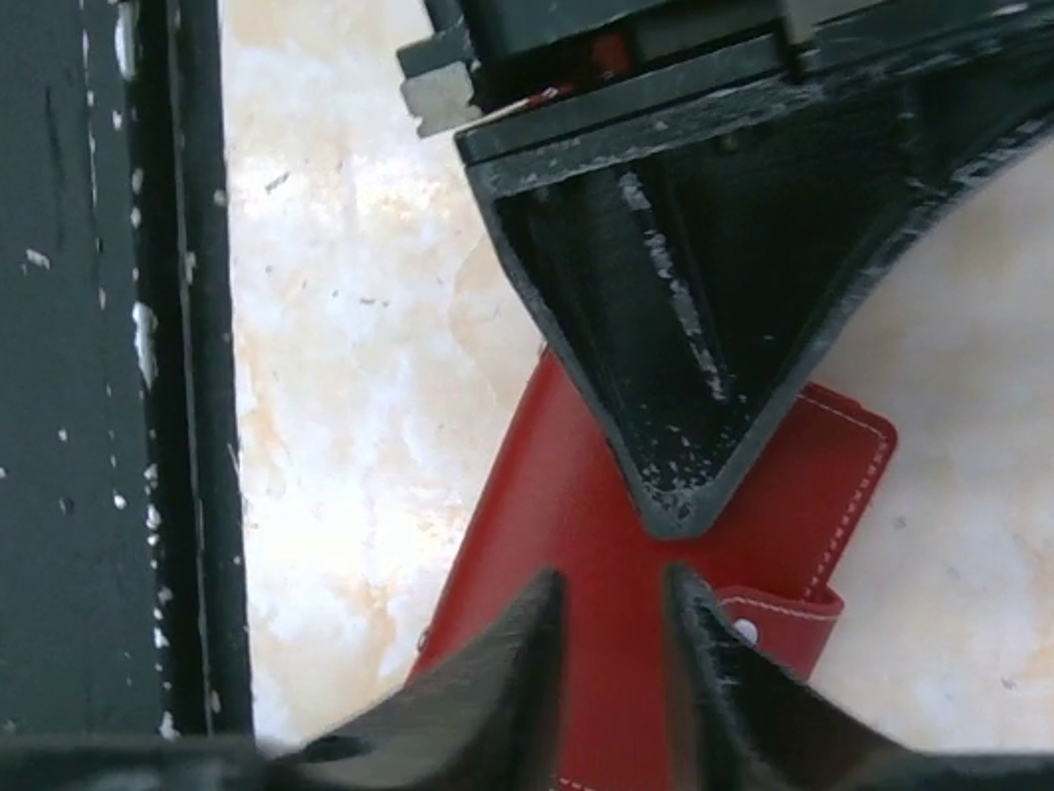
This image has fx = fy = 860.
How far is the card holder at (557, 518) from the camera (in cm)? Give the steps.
Actual span: about 7.8 cm
Edge pixels: (480, 502), (823, 643)
Span in the image = sqrt((823 - 480)^2 + (643 - 502)^2) = 371 px
Distance from the camera = focal length * actual span / span in the image = 860 * 7.8 / 371 = 18.1 cm
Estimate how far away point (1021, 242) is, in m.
0.191
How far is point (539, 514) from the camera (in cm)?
17.8
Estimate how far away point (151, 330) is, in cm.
19.2
